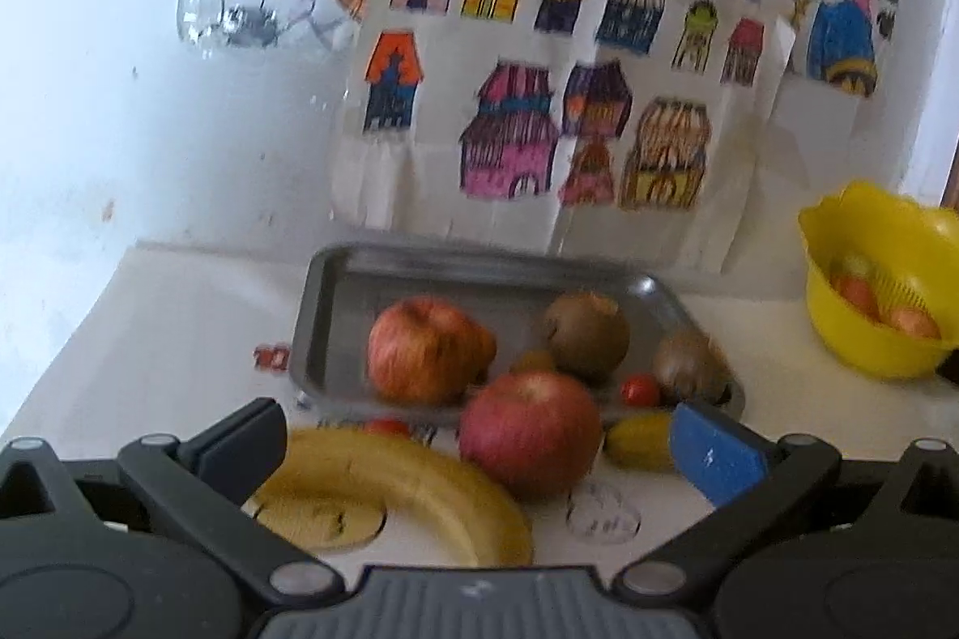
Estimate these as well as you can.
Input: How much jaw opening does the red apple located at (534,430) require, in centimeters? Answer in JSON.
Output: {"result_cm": 6.6}
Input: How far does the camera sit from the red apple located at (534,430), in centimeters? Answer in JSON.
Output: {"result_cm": 26.9}
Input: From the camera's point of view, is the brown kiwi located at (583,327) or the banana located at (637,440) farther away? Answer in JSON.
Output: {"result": "brown kiwi"}
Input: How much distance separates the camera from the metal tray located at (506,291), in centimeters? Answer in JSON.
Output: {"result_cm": 49.9}
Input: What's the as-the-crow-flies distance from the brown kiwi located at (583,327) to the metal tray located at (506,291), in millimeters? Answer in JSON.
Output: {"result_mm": 117}
